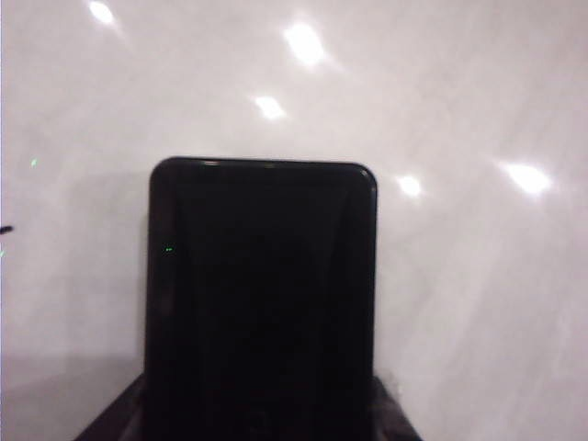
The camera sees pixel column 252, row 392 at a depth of 4 inches.
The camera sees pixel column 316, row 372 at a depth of 4 inches.
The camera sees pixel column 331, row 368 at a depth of 4 inches.
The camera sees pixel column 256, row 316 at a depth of 4 inches.
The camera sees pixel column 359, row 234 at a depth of 4 inches.
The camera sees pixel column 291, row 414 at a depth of 4 inches.
